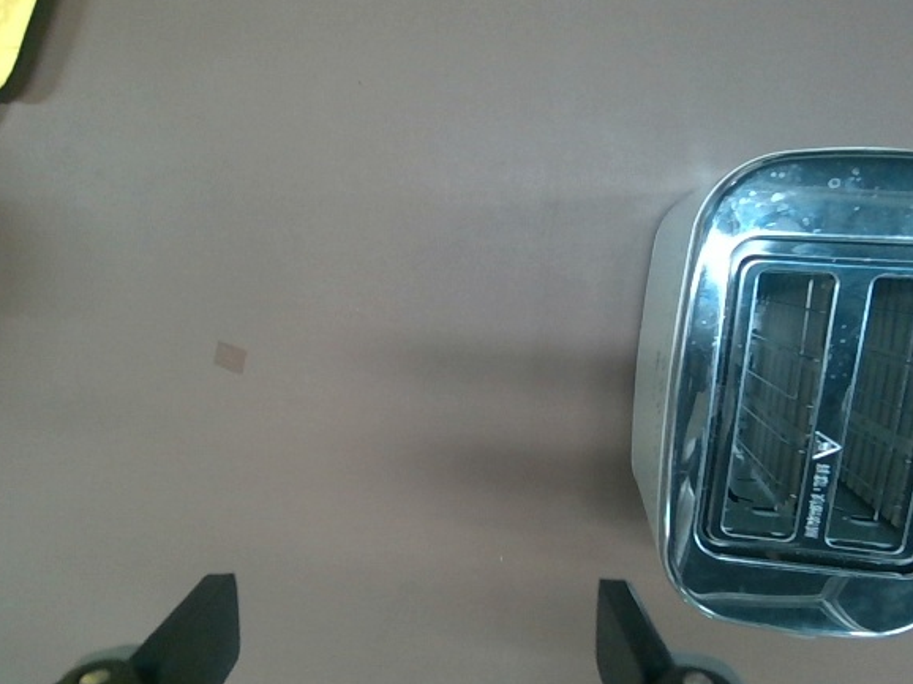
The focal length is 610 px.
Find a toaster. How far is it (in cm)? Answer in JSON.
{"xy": [798, 424], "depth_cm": 32.3}
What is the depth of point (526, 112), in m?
0.474
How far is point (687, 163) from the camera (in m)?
0.461
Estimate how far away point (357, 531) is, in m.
0.558
